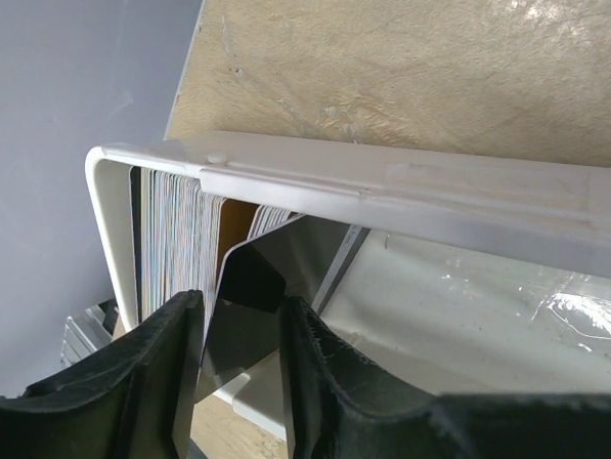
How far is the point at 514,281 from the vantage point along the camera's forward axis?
15.2 cm

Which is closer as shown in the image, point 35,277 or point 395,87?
point 395,87

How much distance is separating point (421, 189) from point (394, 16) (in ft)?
0.22

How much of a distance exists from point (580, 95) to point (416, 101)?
46mm

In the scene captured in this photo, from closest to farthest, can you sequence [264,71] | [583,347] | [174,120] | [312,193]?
[312,193]
[583,347]
[264,71]
[174,120]

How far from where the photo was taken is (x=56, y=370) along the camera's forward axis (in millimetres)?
449

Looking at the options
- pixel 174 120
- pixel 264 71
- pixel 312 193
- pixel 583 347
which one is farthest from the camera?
pixel 174 120

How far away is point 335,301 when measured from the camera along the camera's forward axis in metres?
0.20

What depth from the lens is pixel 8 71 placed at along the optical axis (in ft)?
0.61

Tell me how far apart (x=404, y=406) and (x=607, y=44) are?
111mm

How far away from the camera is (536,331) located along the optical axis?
0.506 ft

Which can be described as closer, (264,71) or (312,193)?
(312,193)

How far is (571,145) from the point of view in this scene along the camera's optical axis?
0.13m

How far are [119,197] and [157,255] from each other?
1.02 inches

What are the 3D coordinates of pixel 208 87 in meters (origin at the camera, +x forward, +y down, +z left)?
(0.199, -0.065, 0.045)

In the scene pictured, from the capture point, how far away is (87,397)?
0.203 ft

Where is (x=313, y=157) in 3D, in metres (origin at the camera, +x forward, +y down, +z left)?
(0.147, -0.024, -0.002)

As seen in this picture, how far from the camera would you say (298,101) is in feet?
0.57

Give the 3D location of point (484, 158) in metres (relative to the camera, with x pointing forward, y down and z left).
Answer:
(0.143, -0.022, -0.056)

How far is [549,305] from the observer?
0.488ft

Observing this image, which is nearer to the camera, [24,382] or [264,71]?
[264,71]

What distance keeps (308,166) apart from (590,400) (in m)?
0.11

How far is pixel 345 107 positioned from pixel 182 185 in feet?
0.22
